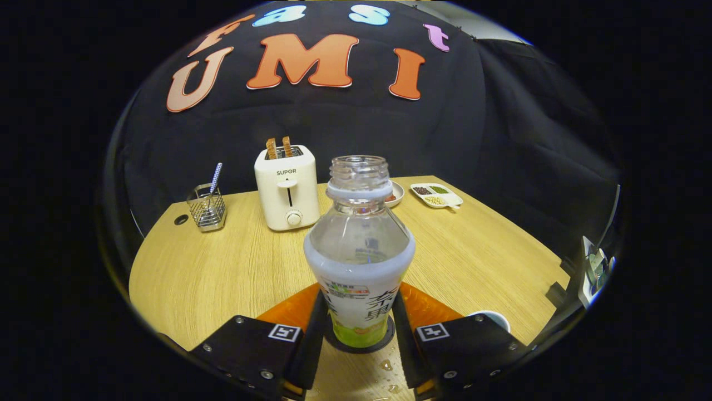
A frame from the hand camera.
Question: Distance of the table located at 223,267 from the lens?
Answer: about 0.239 meters

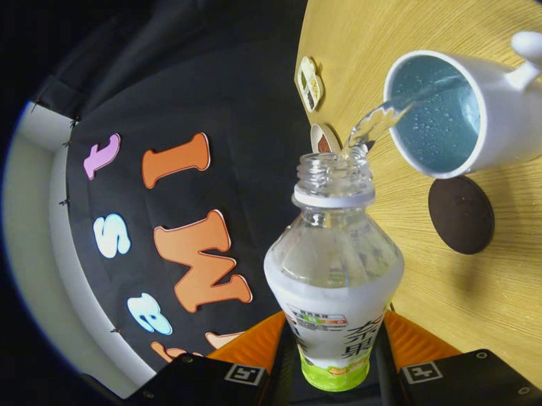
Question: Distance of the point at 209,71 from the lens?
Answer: about 0.870 meters

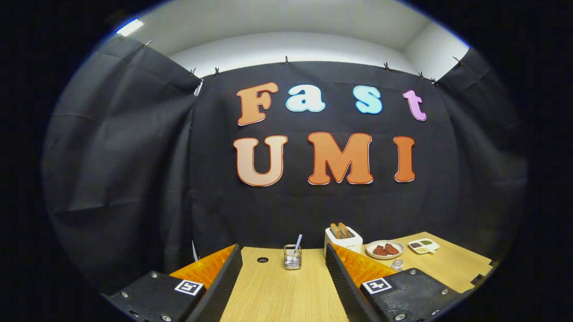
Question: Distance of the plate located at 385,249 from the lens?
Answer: about 0.583 meters

